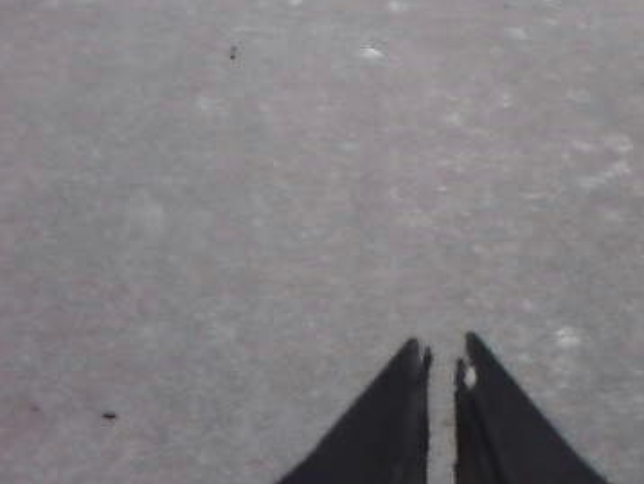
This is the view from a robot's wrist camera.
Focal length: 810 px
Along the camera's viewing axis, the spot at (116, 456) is 9.9 in out.
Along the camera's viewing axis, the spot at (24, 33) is 18.3 in out.
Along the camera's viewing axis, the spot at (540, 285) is 12.3 in out.
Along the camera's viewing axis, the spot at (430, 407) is 4.3 in out.
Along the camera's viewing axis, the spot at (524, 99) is 17.0 in out.
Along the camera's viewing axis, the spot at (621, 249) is 13.0 in out.
